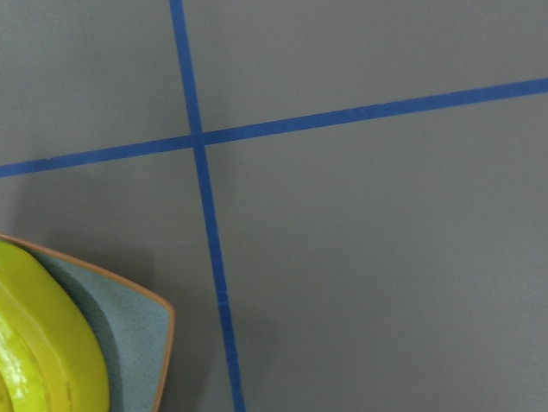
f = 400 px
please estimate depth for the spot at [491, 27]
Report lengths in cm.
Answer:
28.5 cm
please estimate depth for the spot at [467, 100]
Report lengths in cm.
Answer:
29.4 cm
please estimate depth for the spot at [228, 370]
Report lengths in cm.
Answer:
34.9 cm
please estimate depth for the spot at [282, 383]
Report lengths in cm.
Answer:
34.4 cm
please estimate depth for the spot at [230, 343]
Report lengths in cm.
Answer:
34.5 cm
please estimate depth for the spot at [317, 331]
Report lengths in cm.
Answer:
33.4 cm
